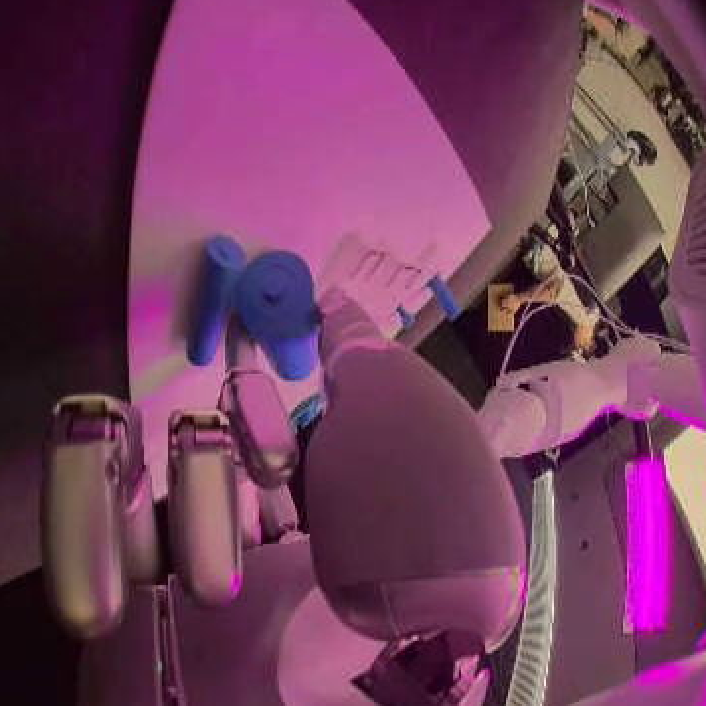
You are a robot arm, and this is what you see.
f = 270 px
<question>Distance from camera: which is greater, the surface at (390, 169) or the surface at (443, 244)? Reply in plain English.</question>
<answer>My answer is the surface at (443, 244).</answer>
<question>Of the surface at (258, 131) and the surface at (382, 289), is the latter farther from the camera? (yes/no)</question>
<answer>Yes</answer>
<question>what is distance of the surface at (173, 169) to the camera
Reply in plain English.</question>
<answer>Roughly 2.3 inches from the viewpoint.</answer>
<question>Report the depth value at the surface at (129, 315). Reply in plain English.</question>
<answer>Around 3.0 inches.</answer>
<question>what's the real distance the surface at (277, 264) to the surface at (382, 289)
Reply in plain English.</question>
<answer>Approximately 3.5 inches.</answer>
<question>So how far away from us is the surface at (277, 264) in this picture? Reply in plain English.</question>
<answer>The camera is 4.4 inches from the surface at (277, 264).</answer>
